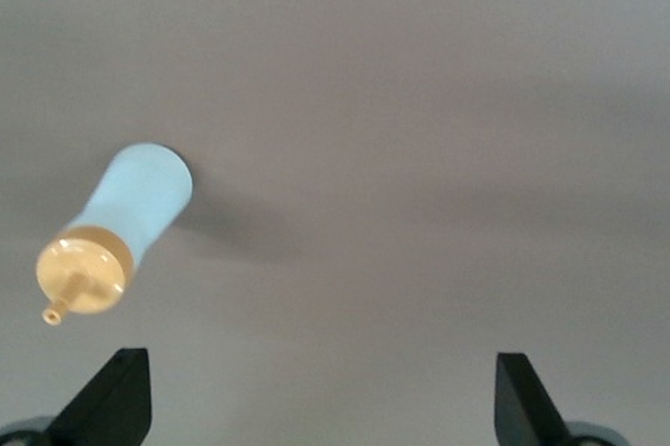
Work out how far the gripper fingertips are from the bottle.
[A] 24.9 cm
[B] 50.0 cm
-> A
